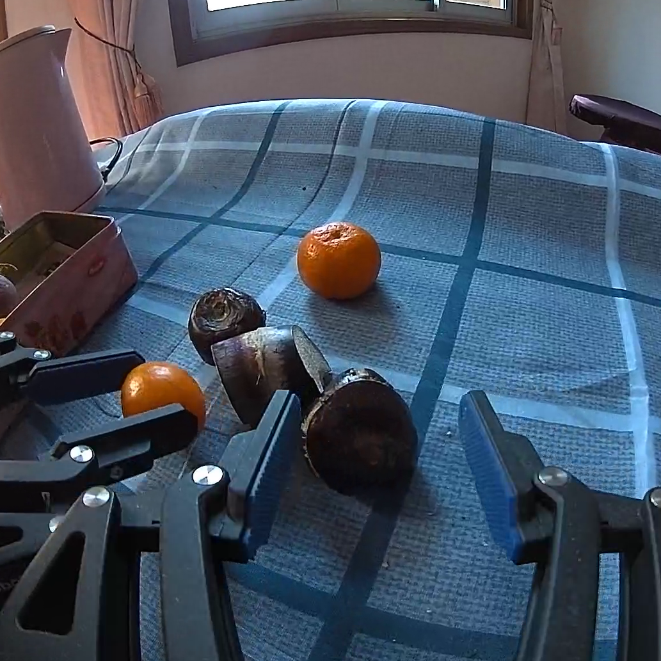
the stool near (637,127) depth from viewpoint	136.4 cm.
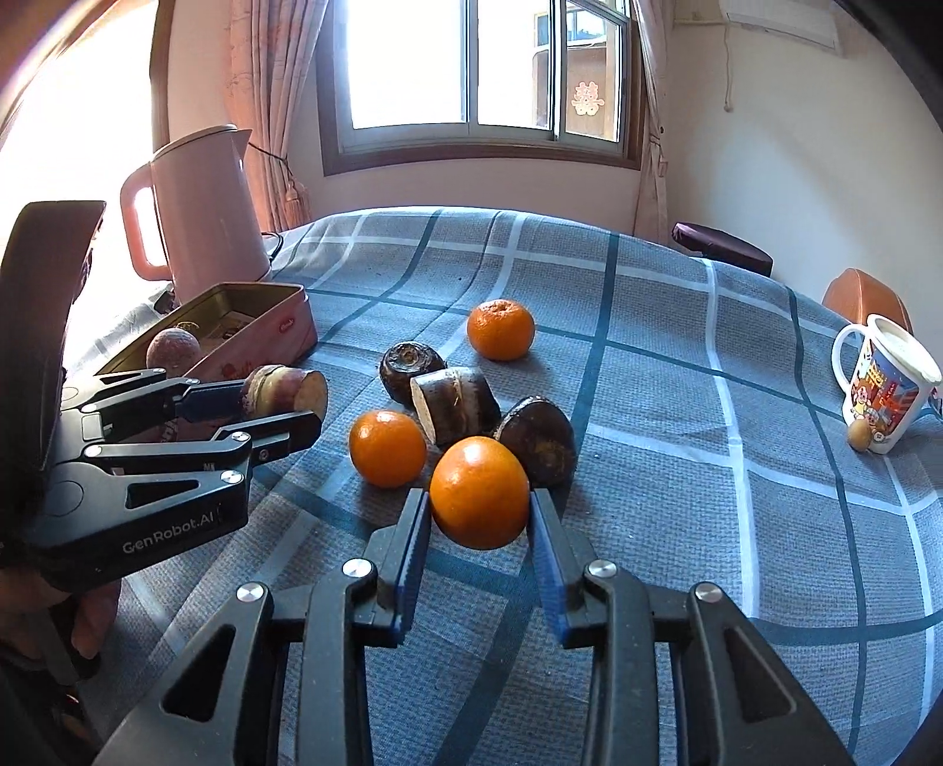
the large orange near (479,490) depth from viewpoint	10.8 cm.
